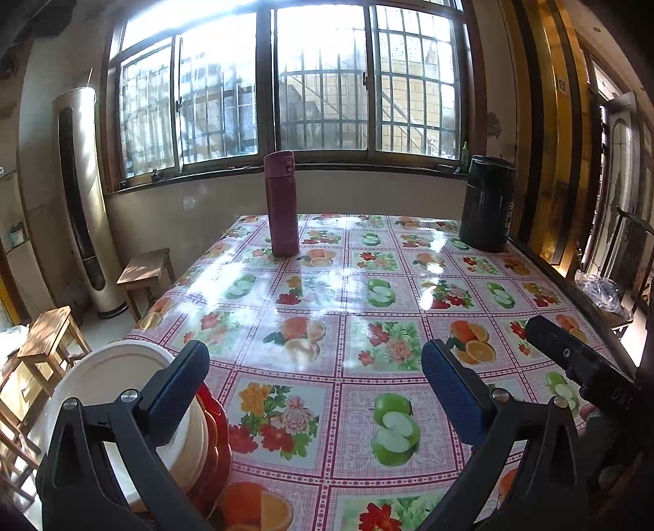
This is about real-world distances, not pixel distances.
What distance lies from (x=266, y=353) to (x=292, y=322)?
2.61 inches

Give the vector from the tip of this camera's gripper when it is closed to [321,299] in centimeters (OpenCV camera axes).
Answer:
(1.1, 1.6, 27.8)

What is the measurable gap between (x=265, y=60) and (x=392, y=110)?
864 mm

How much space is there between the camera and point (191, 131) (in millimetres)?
1380

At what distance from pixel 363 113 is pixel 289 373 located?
62.04 inches

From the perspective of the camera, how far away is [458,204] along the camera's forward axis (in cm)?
130.4

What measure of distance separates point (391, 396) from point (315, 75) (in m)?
1.700

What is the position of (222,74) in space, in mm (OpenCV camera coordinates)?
(-590, -1250, 1190)

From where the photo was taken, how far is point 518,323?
0.314 meters

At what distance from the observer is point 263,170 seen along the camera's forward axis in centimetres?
133.4

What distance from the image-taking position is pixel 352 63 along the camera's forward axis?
118.9cm

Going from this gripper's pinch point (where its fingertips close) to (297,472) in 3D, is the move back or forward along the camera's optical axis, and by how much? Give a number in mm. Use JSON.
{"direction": "forward", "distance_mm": 37}

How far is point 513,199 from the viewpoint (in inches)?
19.37

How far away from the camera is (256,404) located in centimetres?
23.7

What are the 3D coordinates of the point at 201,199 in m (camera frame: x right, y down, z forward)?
(-0.711, -0.430, 1.434)

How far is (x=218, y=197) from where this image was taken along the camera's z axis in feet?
4.670

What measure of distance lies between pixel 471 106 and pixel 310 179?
1110 millimetres

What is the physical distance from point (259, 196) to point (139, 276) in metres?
0.812

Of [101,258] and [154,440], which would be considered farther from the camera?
[101,258]

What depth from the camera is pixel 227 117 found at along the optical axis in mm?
1343

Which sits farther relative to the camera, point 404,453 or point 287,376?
point 287,376

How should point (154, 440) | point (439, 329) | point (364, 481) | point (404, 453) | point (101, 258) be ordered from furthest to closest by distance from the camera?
1. point (101, 258)
2. point (439, 329)
3. point (404, 453)
4. point (364, 481)
5. point (154, 440)

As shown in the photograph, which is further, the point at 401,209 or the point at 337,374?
the point at 401,209

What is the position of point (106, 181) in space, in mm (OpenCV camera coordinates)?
(-1623, -673, 1375)

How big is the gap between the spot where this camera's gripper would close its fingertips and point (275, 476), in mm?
156

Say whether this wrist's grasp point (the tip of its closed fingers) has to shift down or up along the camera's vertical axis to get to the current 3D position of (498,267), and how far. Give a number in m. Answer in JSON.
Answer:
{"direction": "up", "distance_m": 0.036}

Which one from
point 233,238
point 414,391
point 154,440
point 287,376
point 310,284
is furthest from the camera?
point 233,238
